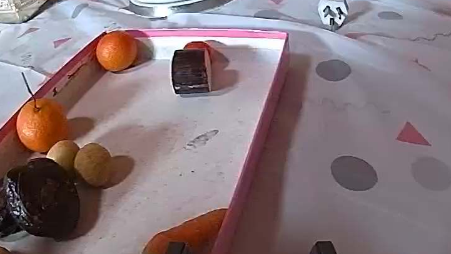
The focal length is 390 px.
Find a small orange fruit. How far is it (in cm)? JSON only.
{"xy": [117, 48], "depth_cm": 32.3}
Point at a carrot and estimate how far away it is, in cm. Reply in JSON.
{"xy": [196, 232], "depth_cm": 19.2}
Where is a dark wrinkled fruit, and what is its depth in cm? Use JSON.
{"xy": [40, 192], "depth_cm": 18.8}
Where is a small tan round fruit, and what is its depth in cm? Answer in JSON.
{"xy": [92, 161], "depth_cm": 22.2}
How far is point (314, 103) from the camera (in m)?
0.285
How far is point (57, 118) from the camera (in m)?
0.254
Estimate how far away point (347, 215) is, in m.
0.210
